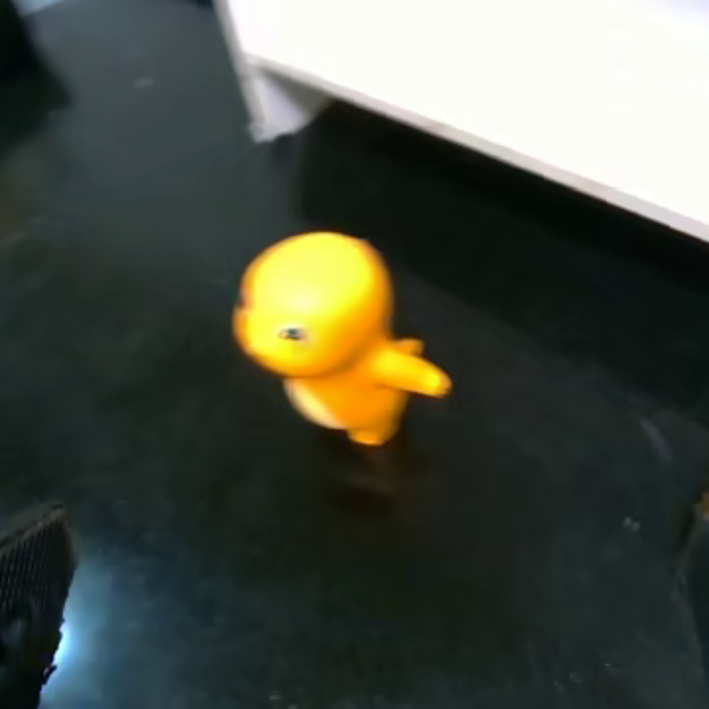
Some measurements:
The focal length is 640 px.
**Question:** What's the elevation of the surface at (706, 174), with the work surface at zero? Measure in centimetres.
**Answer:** 9.6 cm.

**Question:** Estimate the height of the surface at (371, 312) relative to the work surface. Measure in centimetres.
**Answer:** 11.3 cm.

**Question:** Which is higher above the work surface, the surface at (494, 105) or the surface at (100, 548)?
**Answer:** The surface at (494, 105).

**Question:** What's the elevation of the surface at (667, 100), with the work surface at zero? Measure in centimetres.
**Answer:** 9.7 cm.

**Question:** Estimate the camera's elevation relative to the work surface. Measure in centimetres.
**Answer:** 33.5 cm.

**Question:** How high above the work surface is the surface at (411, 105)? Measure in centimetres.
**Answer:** 9.5 cm.

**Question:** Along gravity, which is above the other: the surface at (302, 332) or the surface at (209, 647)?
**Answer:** The surface at (302, 332).

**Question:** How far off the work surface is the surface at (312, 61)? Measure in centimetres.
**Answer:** 9.4 cm.

